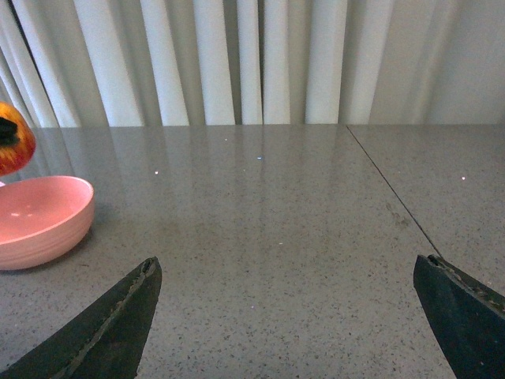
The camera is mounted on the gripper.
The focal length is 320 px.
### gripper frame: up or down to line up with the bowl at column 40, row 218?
Down.

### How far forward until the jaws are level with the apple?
Approximately 22.5 centimeters.

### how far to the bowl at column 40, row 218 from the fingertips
Approximately 39.3 centimeters.

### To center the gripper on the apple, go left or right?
Left.

